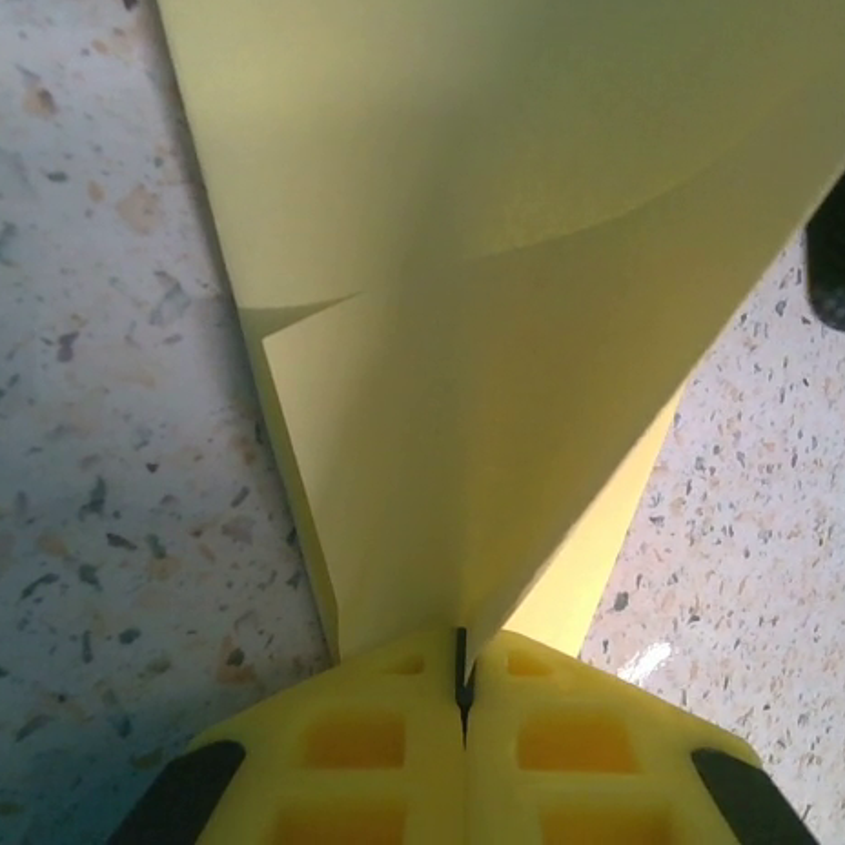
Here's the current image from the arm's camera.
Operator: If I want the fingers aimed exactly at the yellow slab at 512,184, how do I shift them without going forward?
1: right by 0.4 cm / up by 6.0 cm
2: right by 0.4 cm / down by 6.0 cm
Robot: 1
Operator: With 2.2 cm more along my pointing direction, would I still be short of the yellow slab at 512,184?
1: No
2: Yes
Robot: 1
